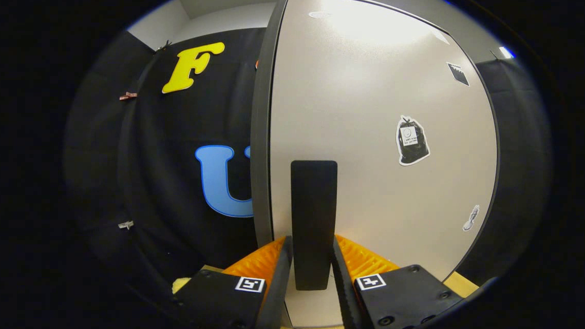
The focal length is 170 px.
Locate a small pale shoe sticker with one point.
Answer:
(471, 217)

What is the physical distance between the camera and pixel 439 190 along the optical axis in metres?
0.126

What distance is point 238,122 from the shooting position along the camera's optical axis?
0.584m

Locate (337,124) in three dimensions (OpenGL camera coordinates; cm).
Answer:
(3.7, 3.9, -13.6)

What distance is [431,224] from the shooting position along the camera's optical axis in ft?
0.427

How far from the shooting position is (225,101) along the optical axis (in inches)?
22.72

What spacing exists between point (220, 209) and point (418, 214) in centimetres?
61.4

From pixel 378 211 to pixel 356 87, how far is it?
13.4 centimetres

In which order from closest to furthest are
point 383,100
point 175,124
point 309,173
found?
point 309,173, point 383,100, point 175,124

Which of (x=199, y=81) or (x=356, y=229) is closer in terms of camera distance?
(x=356, y=229)

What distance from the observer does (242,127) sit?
58.5 centimetres

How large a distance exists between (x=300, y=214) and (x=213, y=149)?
0.561m

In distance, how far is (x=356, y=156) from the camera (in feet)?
0.449

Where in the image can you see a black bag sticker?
(412, 140)

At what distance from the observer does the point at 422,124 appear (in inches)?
4.94

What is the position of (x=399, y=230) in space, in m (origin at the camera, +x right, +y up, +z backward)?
(0.108, -0.079, -0.135)

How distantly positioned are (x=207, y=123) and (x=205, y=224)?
45.3cm

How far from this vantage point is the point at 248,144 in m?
0.587

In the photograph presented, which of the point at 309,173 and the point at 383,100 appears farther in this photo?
the point at 383,100
